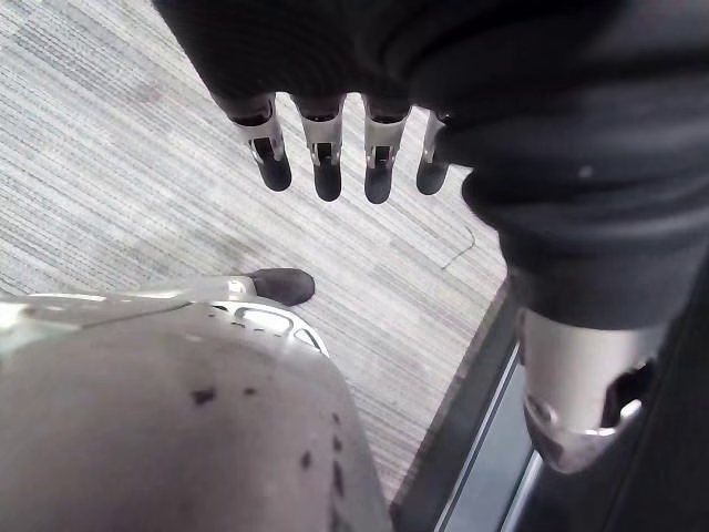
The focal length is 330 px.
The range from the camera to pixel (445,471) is 572 mm.
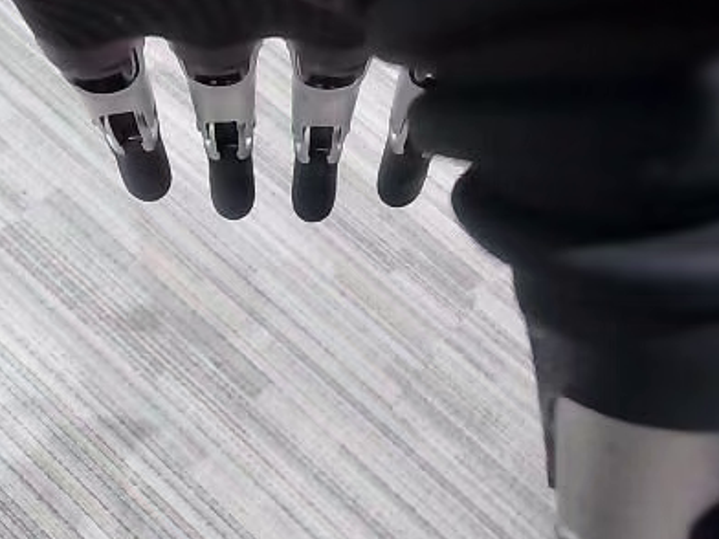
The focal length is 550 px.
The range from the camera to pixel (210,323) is 615 mm.
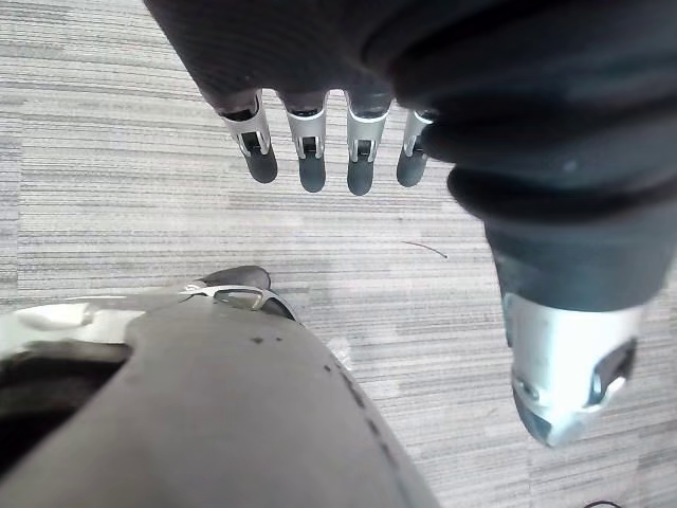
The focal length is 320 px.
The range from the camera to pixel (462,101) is 61 mm.
